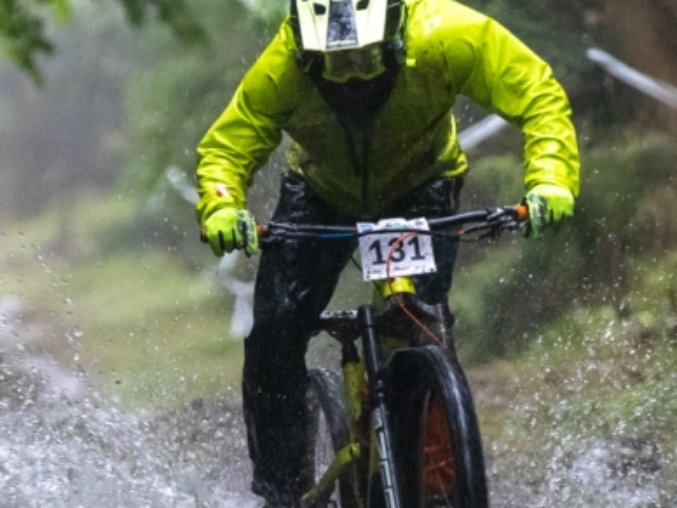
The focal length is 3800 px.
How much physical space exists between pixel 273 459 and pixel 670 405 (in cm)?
749

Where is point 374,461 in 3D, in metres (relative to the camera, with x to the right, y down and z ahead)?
(0.12, 0.67, 12.22)

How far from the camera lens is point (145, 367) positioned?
39.6 meters

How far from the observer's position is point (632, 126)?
2430 cm

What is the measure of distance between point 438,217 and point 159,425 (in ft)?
38.1

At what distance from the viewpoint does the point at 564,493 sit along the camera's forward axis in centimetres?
1790

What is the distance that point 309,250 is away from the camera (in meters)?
13.3

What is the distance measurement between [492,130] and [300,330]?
12282 mm

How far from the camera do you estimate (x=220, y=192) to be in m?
13.0

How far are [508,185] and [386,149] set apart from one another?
12368 mm

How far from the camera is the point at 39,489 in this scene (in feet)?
56.3

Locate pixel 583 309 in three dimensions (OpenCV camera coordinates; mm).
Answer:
(1602, 367, 25061)

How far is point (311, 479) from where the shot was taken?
13.8 metres

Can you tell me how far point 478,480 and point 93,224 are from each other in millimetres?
68066

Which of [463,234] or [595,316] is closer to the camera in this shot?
[463,234]

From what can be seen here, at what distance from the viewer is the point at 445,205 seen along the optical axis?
13.3 m

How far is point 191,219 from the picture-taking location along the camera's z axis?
4852cm

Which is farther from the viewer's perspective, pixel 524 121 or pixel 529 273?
pixel 529 273

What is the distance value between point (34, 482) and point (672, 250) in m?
7.71

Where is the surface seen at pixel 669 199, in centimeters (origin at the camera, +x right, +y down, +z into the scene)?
(205, -33, 2380)
